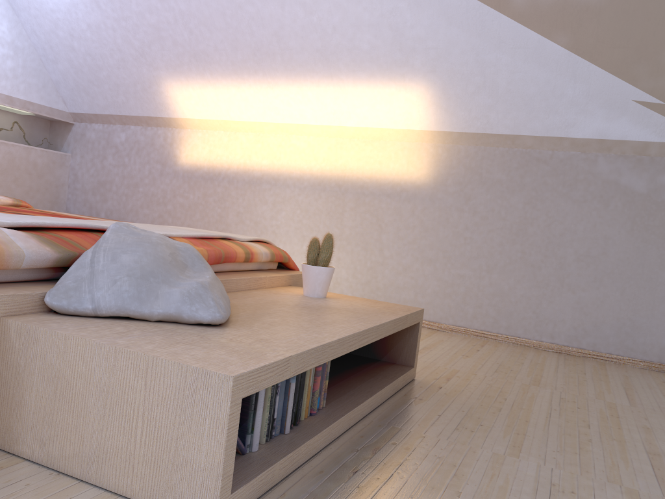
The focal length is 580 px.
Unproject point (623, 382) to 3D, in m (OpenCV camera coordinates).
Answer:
(1.48, 0.68, 2.93)

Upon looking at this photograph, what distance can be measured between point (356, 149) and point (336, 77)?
53 cm

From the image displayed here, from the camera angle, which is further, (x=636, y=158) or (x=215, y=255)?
(x=636, y=158)

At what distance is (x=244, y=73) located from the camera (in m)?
4.06

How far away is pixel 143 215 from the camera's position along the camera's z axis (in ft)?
15.8

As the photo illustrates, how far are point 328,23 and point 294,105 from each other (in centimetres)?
70

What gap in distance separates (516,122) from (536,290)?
1.05 metres

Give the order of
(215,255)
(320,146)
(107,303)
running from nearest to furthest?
(107,303)
(215,255)
(320,146)

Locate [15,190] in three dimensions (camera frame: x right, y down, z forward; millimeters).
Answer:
(-2581, -484, 4695)

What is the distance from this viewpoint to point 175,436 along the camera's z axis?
3.76 feet

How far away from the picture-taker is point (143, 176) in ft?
15.8

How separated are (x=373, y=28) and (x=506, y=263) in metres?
1.68

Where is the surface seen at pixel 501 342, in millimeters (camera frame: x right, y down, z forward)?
(1070, 592, 3656)

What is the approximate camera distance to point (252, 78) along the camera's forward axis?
4.06m

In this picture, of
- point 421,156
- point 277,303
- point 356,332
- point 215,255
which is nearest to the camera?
point 356,332

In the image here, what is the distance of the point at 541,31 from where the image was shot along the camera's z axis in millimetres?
3120

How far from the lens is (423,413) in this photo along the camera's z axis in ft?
6.59

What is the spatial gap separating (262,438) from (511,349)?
2.38 meters

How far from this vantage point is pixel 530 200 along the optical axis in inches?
143

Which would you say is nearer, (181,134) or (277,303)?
(277,303)

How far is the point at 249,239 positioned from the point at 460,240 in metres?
1.63

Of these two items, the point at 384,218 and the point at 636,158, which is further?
the point at 384,218

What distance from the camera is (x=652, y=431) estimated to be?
2138mm
